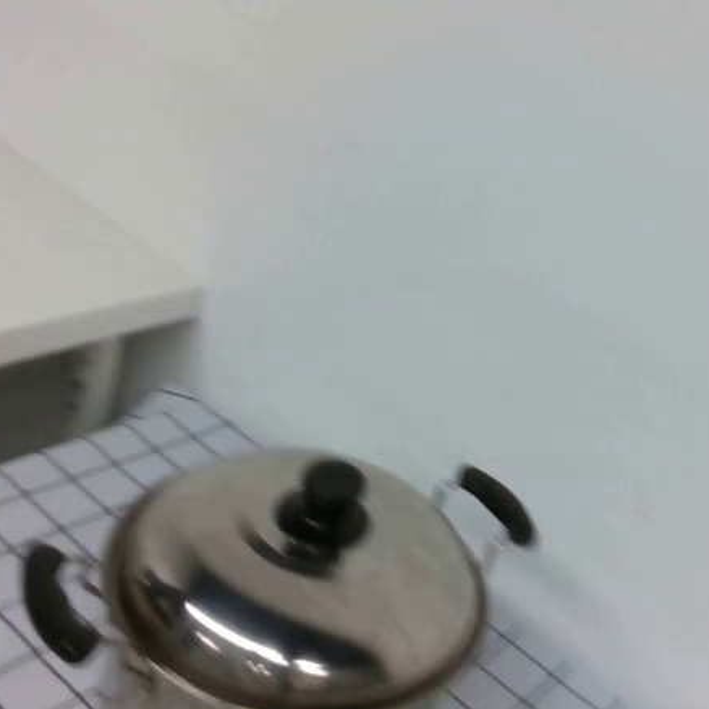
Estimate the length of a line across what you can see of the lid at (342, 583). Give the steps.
Physical span ~ 20.6 cm
Edges: (109, 583), (481, 583)
Apparent span = 481 - 109 = 372 px
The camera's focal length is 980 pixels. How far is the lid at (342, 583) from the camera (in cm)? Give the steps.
Distance from the camera = focal length * physical span / apparent span = 980 * 20.6 / 372 = 54.3 cm
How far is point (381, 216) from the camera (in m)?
0.771
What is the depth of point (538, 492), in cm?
74.7
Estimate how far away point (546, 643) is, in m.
0.775
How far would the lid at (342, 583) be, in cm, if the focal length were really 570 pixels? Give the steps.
Distance from the camera = focal length * physical span / apparent span = 570 * 20.6 / 372 = 31.6 cm
